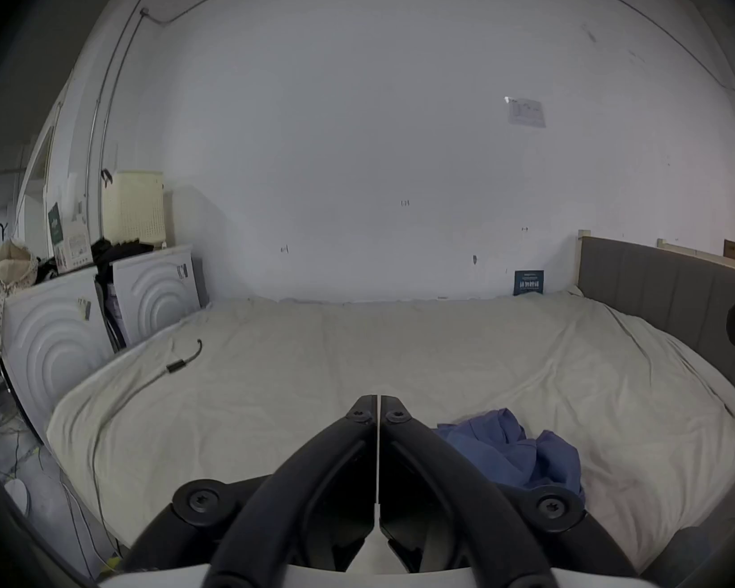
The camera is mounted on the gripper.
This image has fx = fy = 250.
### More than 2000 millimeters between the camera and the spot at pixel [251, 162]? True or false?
false

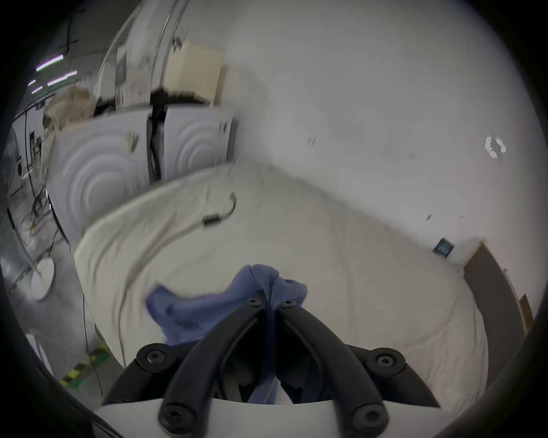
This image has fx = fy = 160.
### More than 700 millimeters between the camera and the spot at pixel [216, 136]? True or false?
true

